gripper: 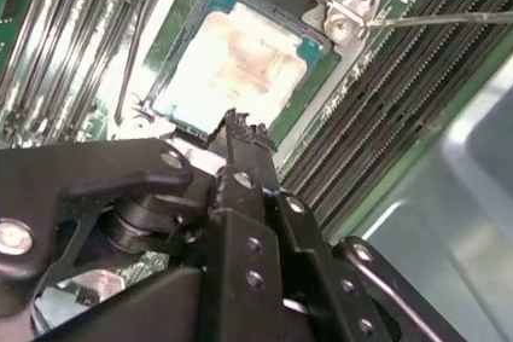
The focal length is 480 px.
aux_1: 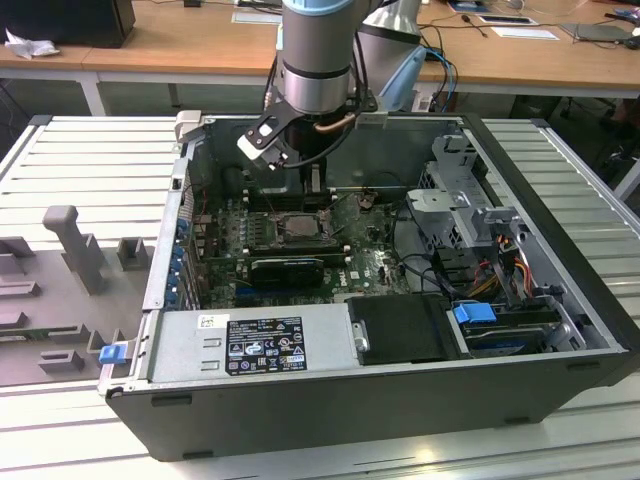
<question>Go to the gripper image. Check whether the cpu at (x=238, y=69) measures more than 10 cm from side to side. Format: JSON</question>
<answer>{"answer": false}</answer>
